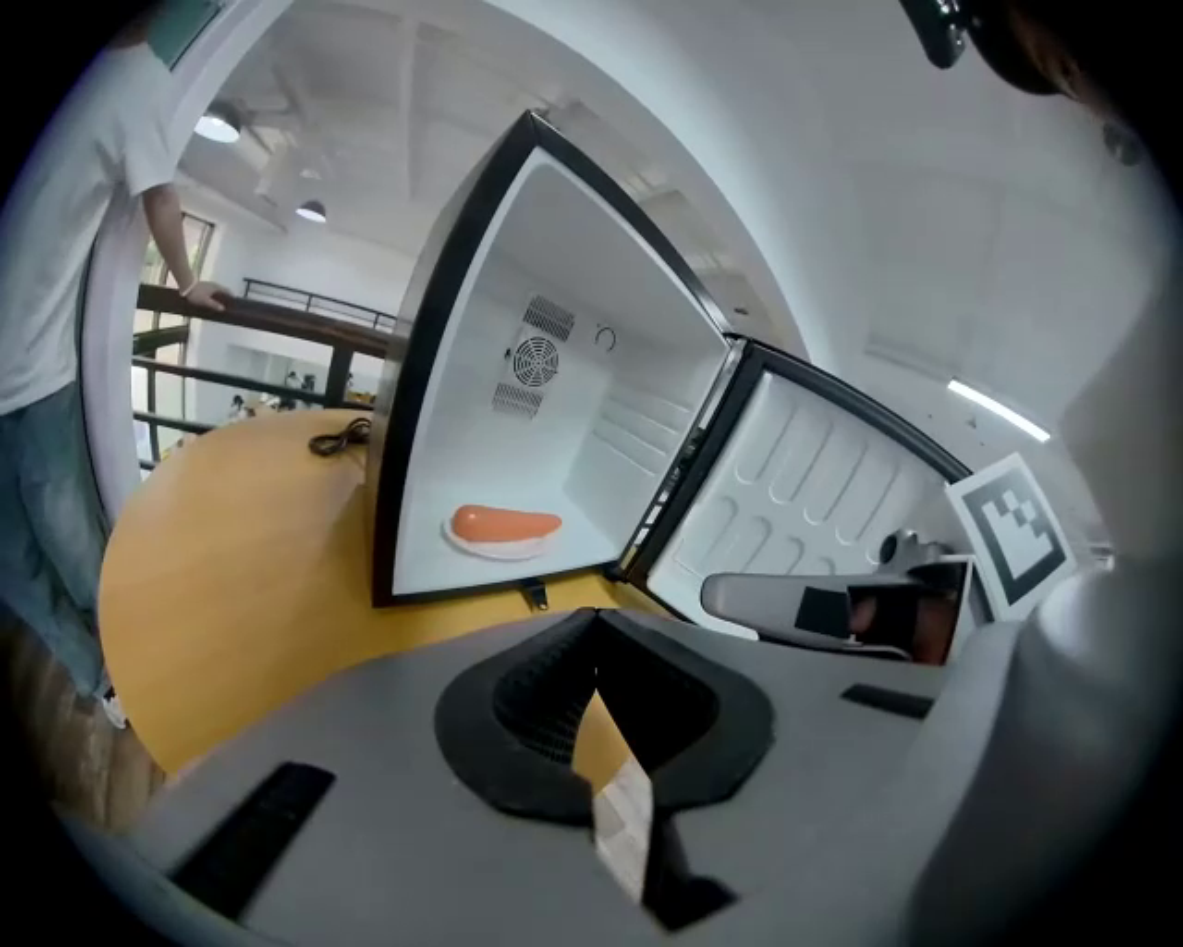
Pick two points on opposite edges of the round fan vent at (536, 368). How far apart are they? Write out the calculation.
Physical span ~ 8.2 cm
Edge pixels: (536, 337), (536, 385)
Span in pixels = 385 - 337 = 48 px
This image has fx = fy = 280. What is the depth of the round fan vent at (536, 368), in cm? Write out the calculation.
Distance from the camera = focal length * physical span / span in pixels = 280 * 8.2 / 48 = 47.8 cm
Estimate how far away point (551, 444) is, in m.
0.565
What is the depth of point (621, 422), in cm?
53.9
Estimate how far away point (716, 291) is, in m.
2.965
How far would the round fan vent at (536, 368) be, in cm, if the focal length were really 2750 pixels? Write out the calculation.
Distance from the camera = focal length * physical span / span in pixels = 2750 * 8.2 / 48 = 469.8 cm
